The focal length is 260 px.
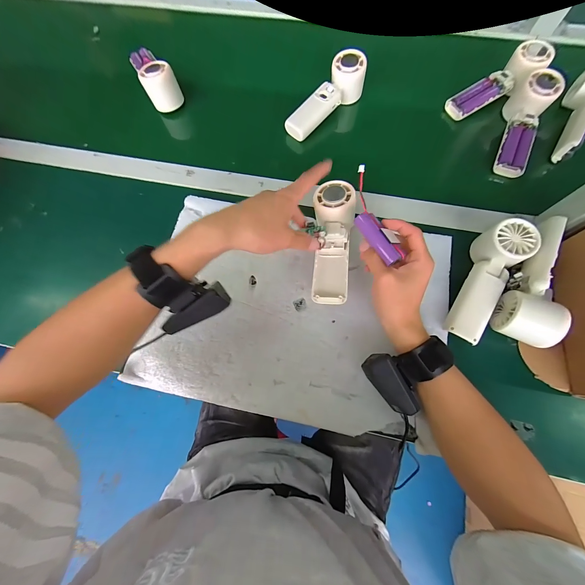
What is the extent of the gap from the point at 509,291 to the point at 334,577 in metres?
0.346

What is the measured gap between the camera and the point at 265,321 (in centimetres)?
34.9

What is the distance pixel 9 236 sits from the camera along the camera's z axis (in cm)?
42.1

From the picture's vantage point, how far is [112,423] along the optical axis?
3.319ft

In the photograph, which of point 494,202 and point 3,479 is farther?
point 494,202

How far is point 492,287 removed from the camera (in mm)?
323

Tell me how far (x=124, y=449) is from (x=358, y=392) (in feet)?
3.655

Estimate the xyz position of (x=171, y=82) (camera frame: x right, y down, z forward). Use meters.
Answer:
(-0.209, -0.363, 0.451)

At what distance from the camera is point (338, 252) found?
1.129ft

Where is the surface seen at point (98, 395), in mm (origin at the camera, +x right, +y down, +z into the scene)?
(-742, 393, 1002)

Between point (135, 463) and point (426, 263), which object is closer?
point (426, 263)

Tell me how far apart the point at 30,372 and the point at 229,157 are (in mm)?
532

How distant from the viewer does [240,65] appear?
57.9 centimetres

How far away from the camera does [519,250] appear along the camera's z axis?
315mm

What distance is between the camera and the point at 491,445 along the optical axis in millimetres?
246

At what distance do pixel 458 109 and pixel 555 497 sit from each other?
1.746 feet

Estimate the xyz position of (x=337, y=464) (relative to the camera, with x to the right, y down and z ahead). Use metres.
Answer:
(0.075, 0.285, 0.434)

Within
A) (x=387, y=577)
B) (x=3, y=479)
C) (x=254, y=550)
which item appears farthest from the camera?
(x=387, y=577)

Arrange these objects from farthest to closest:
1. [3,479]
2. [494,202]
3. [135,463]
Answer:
1. [135,463]
2. [494,202]
3. [3,479]

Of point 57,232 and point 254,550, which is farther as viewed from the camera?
point 57,232

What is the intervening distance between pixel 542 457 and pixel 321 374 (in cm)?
39.4

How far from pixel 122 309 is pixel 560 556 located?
0.406 m

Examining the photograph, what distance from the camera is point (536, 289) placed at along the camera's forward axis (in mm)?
314
